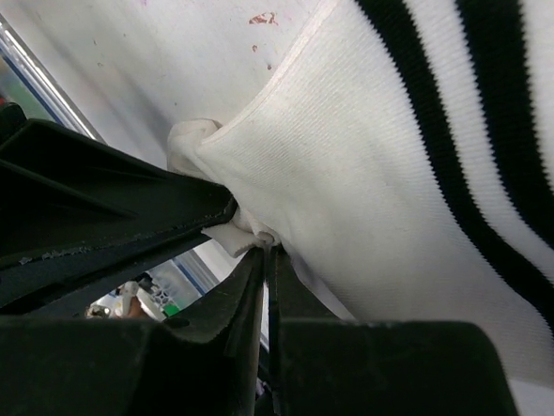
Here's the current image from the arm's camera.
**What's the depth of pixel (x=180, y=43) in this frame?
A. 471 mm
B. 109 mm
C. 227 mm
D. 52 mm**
B

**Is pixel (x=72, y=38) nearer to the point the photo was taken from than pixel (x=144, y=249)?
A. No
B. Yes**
A

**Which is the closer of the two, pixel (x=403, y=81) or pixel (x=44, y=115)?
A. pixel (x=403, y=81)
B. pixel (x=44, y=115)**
A

